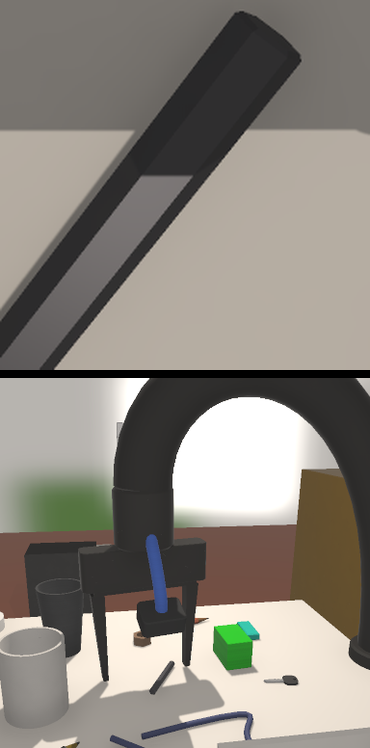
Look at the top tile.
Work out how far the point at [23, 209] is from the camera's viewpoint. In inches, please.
4.4 in.
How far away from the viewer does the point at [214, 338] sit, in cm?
11.8 cm.
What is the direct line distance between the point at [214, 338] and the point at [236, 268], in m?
0.011 m.
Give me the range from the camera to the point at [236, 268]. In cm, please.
11.3 cm.
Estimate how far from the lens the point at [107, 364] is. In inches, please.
4.7 in.
